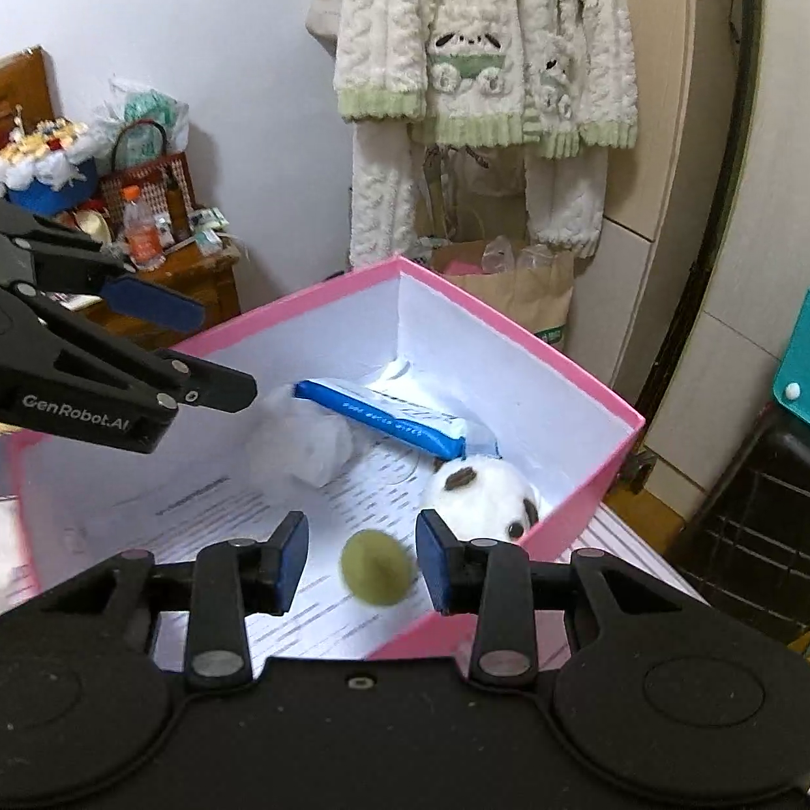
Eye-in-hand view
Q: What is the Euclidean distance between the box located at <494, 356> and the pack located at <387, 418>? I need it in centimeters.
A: 8
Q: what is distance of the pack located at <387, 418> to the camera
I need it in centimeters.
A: 29
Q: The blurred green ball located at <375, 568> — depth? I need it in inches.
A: 10
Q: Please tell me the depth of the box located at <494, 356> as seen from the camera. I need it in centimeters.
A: 30
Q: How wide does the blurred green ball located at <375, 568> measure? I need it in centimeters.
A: 5
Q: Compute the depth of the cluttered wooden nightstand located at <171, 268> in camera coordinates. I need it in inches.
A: 35
